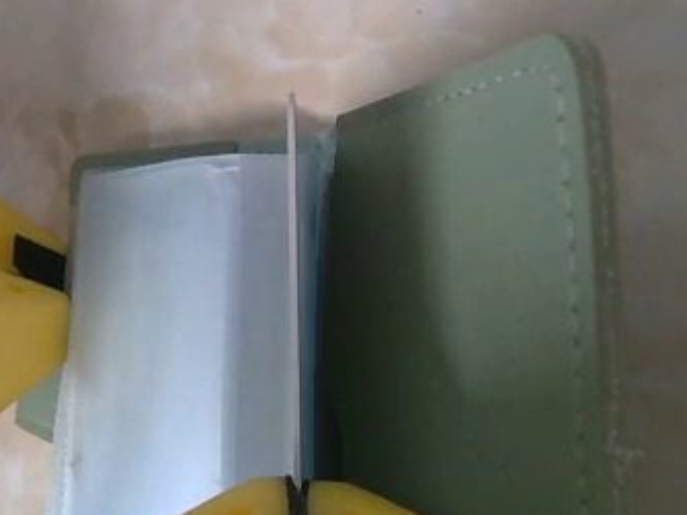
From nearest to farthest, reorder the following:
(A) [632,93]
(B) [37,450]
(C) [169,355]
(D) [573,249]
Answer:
(D) [573,249], (A) [632,93], (C) [169,355], (B) [37,450]

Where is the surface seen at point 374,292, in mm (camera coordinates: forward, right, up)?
(119, 4, -5)

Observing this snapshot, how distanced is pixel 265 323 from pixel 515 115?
0.051 m

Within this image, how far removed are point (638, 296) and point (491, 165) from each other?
0.030 m

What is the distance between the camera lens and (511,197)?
10.2 cm

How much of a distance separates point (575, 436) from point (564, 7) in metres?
0.065

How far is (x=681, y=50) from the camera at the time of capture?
4.36 inches

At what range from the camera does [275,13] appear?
0.157 metres

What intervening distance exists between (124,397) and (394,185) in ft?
0.224

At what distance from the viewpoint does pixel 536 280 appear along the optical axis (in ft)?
0.318

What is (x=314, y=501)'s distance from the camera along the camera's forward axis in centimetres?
8.5

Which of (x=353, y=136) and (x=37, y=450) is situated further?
(x=37, y=450)

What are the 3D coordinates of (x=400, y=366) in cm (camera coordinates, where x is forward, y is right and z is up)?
(11.3, 0.8, -1.5)

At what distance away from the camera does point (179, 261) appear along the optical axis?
14.2 cm

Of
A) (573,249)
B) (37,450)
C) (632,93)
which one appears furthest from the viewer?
(37,450)

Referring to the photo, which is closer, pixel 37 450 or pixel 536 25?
pixel 536 25

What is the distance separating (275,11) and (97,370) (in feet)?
0.259

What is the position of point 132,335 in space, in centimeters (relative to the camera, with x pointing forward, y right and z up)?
(15.0, -4.0, -1.5)

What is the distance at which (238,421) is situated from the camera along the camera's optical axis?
126mm

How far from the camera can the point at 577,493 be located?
3.48 inches

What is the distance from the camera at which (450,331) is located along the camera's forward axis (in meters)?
0.106

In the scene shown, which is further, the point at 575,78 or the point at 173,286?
the point at 173,286

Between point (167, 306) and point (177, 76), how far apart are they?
0.191 feet
